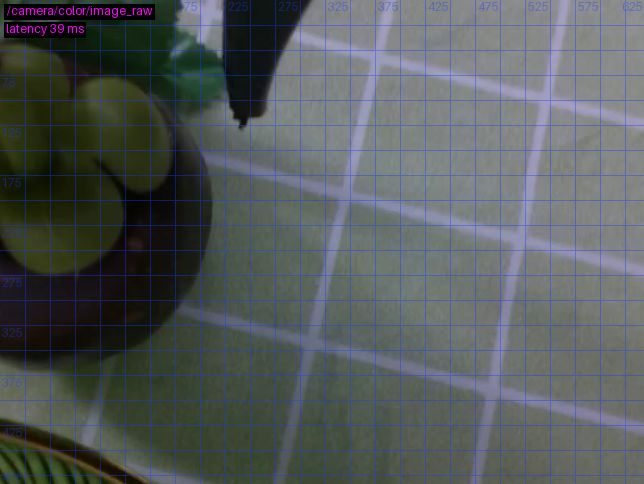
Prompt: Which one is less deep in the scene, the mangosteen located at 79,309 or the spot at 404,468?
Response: The mangosteen located at 79,309

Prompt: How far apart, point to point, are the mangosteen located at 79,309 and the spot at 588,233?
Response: Roughly 136 mm

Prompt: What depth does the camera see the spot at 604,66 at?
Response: Roughly 196 mm

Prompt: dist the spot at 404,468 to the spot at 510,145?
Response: Roughly 92 mm

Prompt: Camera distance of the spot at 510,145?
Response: Roughly 190 mm

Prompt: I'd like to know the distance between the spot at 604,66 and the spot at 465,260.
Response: Roughly 70 mm

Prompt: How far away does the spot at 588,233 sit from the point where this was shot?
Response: Roughly 189 mm

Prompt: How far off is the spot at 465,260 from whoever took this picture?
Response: Roughly 185 mm

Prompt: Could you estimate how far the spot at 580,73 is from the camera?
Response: Roughly 195 mm

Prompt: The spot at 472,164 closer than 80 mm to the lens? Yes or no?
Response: No

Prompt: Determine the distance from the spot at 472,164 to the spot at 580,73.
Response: Roughly 42 mm

